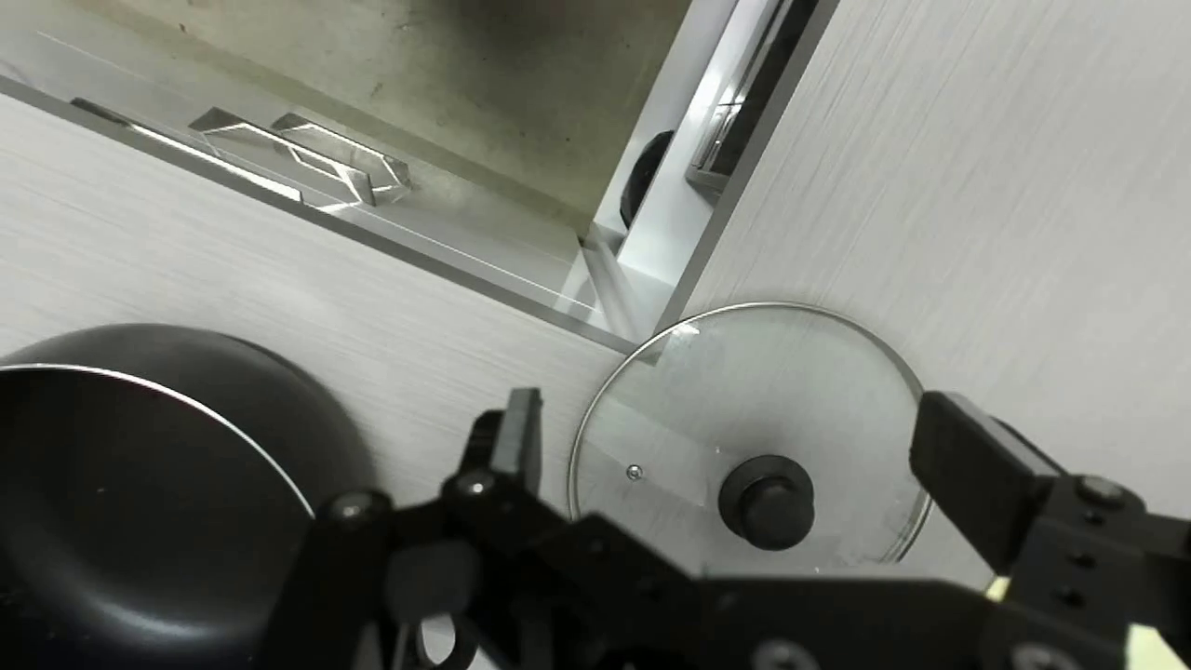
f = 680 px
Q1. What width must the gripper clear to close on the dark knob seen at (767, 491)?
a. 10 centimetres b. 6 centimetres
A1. b.

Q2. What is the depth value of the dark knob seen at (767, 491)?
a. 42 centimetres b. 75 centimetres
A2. a.

